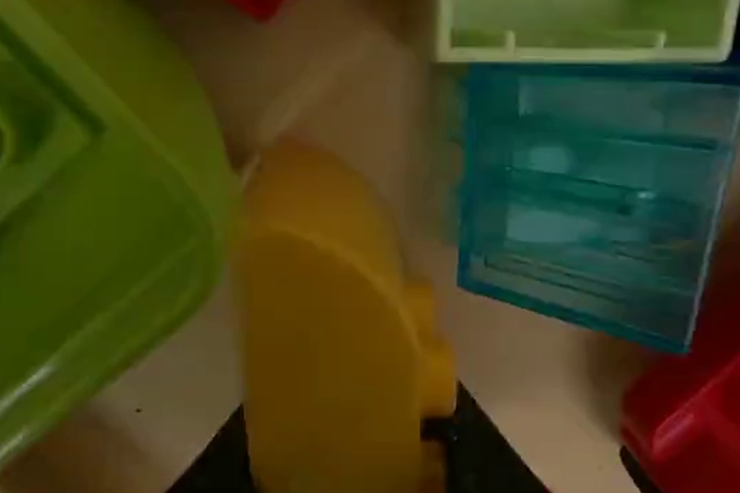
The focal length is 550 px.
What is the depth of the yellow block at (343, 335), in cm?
6.5
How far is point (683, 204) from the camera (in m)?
0.064
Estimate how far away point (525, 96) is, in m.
0.066
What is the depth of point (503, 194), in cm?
7.0
